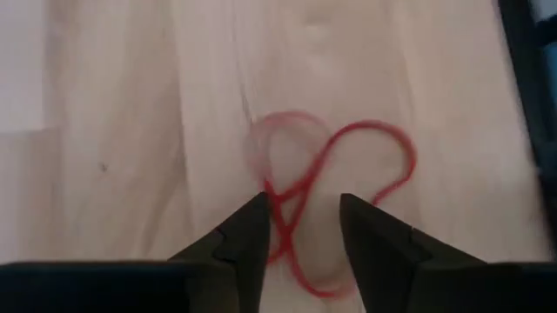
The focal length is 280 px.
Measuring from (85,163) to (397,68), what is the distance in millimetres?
135

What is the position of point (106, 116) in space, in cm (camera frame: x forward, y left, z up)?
(11.0, 6.9, 1.7)

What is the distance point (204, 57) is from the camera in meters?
0.117

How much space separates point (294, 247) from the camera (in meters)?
0.110

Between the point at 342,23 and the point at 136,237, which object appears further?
the point at 342,23

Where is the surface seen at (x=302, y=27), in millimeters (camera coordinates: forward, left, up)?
(123, -9, 58)

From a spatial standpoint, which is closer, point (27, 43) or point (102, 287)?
point (102, 287)

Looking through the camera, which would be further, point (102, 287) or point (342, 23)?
point (342, 23)

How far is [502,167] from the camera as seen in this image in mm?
123

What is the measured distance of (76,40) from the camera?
114mm

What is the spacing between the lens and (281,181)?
113 mm

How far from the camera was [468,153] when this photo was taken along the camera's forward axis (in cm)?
12.2

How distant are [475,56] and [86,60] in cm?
17.0

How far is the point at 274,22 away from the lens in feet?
0.402

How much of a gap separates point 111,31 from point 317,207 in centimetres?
11.1

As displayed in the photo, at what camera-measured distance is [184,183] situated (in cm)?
11.0

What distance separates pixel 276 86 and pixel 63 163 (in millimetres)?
88

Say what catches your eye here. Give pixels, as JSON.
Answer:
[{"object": "twisted red rubber band", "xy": [335, 162]}]
